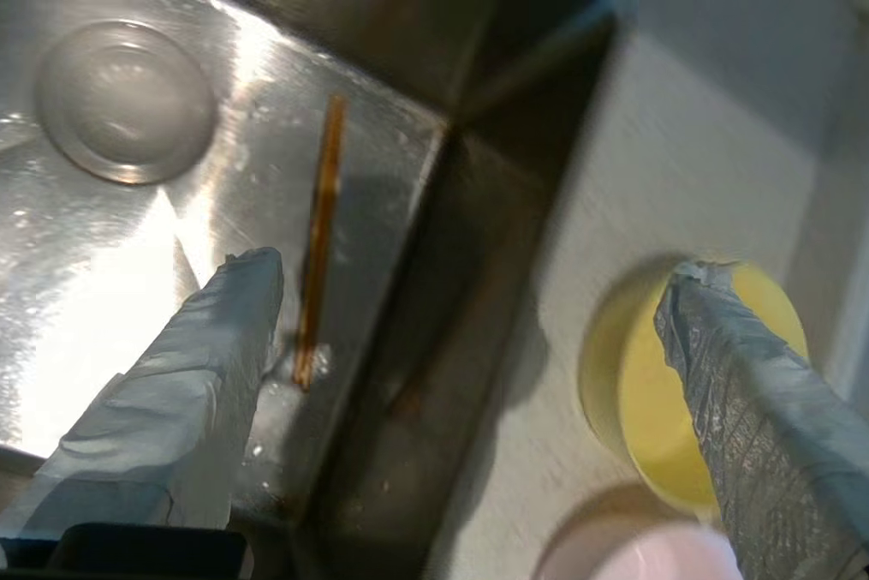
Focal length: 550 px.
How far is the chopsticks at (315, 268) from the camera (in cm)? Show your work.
Actual size: about 24.7 cm
Opposite edges: (299, 387), (339, 95)
Size in the image = sqrt((339 - 299)^2 + (387 - 95)^2) = 295 px
Depth = focal length * actual size / size in the image = 550 * 24.7 / 295 = 46.1 cm
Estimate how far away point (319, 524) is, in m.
0.42
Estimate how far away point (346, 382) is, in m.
0.46
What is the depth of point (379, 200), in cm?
47.7
